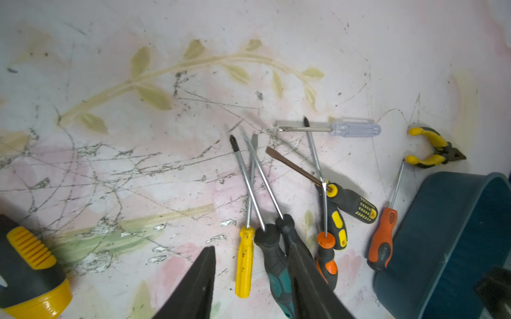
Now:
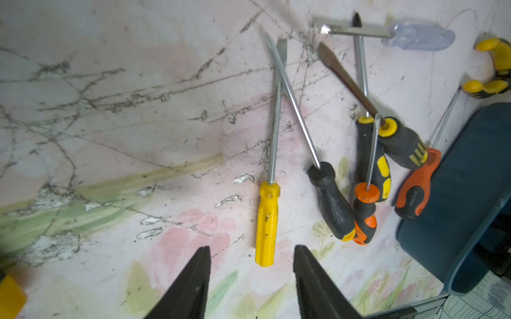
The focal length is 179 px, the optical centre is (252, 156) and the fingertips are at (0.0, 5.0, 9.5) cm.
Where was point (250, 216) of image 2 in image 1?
[232, 253]
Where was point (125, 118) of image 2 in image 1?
[156, 179]
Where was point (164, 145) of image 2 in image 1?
[176, 196]
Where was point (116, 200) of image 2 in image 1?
[140, 231]
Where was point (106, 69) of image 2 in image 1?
[151, 153]
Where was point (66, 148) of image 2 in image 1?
[119, 196]
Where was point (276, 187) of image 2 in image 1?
[251, 230]
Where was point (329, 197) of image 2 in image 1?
[290, 242]
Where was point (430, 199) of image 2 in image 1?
[394, 253]
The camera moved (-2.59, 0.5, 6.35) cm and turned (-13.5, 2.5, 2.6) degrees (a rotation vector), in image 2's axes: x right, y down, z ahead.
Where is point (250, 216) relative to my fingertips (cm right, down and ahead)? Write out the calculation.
Match in image 1: (232, 253)
Lens distortion: small
With the camera's turn undone = (232, 253) rotated by (13.5, -2.5, -2.6) degrees = (229, 205)
Parallax in x = 229 - 250 = -21 px
Pixels from centre = 229 - 252 = -23 px
Depth = (focal length × move right - pixels from centre × move ahead) / parallax = (179 × (-2.59) - (-23) × 6.35) / (-21) = (-463.61 - (-146.05)) / (-21) = -317.56 / (-21) = 15.1 cm
Right of the camera ≈ -0.2 cm
Down from the camera ≈ 4.7 cm
Offset = (right, down, depth) - fingertips = (-0.2, 4.7, 15.1) - (0.0, 5.0, 9.5) = (-0.2, -0.3, 5.6) cm
Would closing now pinch that exact spot? no
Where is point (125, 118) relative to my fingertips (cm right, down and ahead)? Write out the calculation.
Match in image 1: (156, 179)
Lens distortion: small, but non-square pixels can throw off triangulation
Depth ≈ 9.8 cm
Right of the camera = (x - centre x) × depth / focal length = (125 - 252) × 9.8 / 179 = -7.0 cm
Down from the camera = (y - centre y) × depth / focal length = (118 - 156) × 9.8 / 179 = -2.1 cm
Offset = (right, down, depth) - fingertips = (-7.0, -2.1, 9.8) - (0.0, 5.0, 9.5) = (-7.0, -7.1, 0.3) cm
Would closing now pinch that exact spot? no
